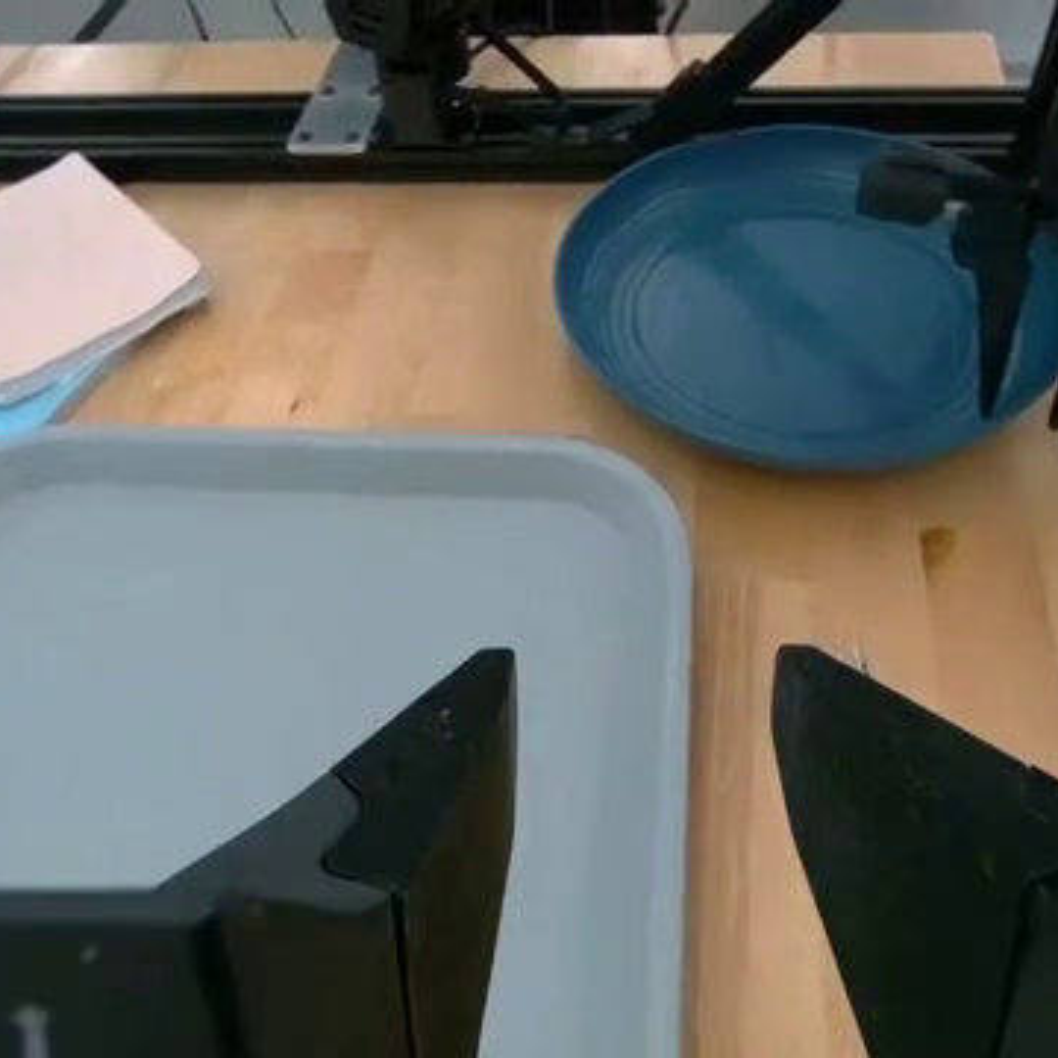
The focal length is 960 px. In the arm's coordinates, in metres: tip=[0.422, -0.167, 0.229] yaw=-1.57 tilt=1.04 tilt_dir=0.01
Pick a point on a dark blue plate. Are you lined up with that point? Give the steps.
Dark blue plate: at (789, 295)
Going straight down, the gripper lands: below the picture
Offset right in the picture ≈ 0.102 m
Offset up in the picture ≈ 0.353 m
Picture right, in the arm's axes = (cos(yaw), sin(yaw)) = (cos(-1.57), sin(-1.57)) = (0.001, -1.000)
Picture up, in the arm's axes = (-sin(yaw), cos(yaw)) = (1.000, 0.001)
Move = offset right × picture right + offset up × picture up = 0.102 × (0.001, -1.000) + 0.353 × (1.000, 0.001) = (0.353, -0.102) m
New position = tip + move = (0.422, -0.167) + (0.353, -0.102) = (0.775, -0.269) m
Distance to move = √(0.353² + (-0.102)²) = 0.367 m
Lined up (within 0.02 m)? 0.367 ≥ 0.02, so no
